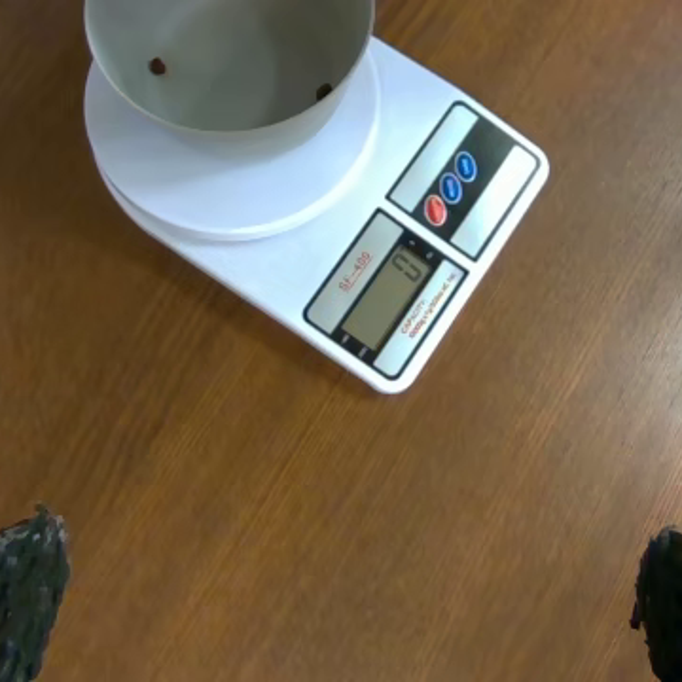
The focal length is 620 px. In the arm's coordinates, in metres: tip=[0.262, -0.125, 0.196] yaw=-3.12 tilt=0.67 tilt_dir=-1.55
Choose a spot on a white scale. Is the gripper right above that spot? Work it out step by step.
White scale: pixel (351, 226)
Where the gripper would land: (361, 504)
Error right in the picture ≈ -0.006 m
Error up in the picture ≈ 0.133 m
Picture right, in the arm's axes = (cos(yaw), sin(yaw)) = (cos(-3.12), sin(-3.12)) = (-1.000, -0.022)
Picture up, in the arm's axes = (-sin(yaw), cos(yaw)) = (0.022, -1.000)
Move = error right · picture right + error up · picture up = -0.006 · (-1.000, -0.022) + 0.133 · (0.022, -1.000) = (0.009, -0.133) m
Target = tip + move = (0.262, -0.125) + (0.009, -0.133) = (0.271, -0.258) m
Distance to move = √(0.009² + (-0.133)²) = 0.133 m
Lined up (within 0.02 m)? 0.133 ≥ 0.02, so no
